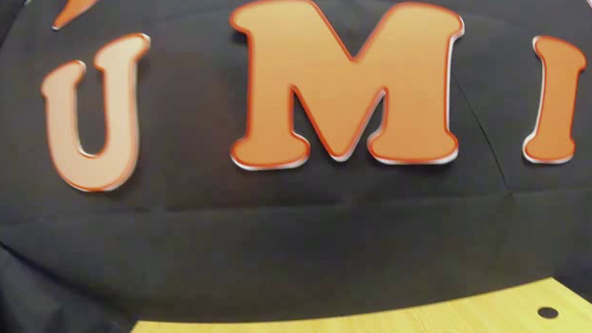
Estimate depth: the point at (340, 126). 502 millimeters
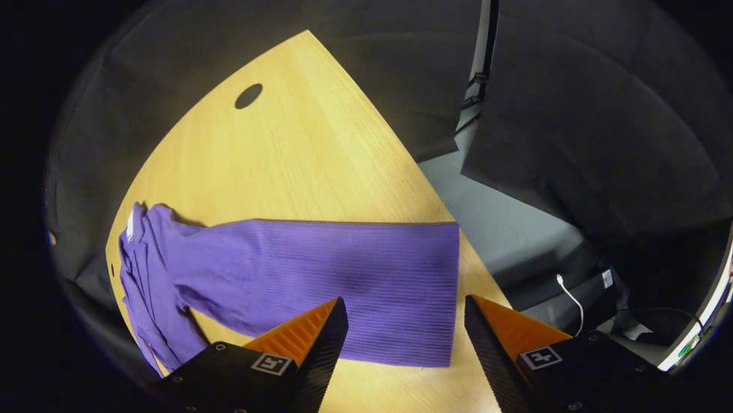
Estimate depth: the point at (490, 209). 862 millimeters
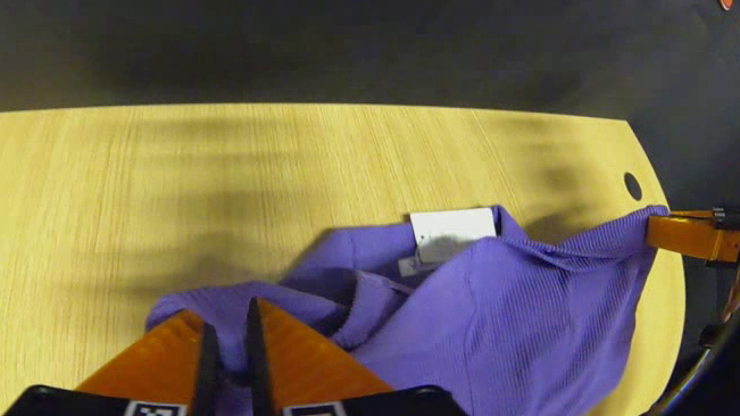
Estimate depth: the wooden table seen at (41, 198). 220 millimeters
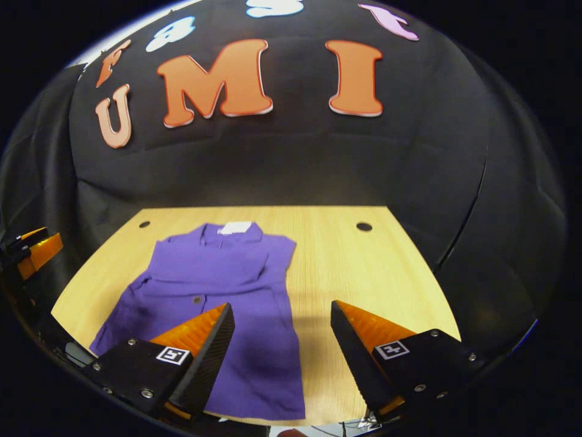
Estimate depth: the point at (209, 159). 586 millimeters
